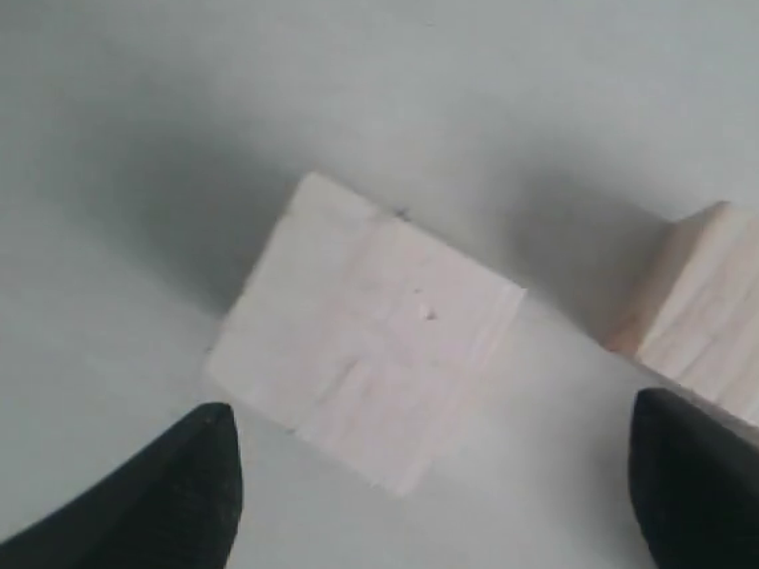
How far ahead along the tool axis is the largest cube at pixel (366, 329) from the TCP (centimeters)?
approx. 8.8 cm
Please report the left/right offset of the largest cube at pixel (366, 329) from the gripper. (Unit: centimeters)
1.9 cm to the left
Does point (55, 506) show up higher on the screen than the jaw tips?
no
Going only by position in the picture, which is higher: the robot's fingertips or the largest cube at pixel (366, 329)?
the largest cube at pixel (366, 329)
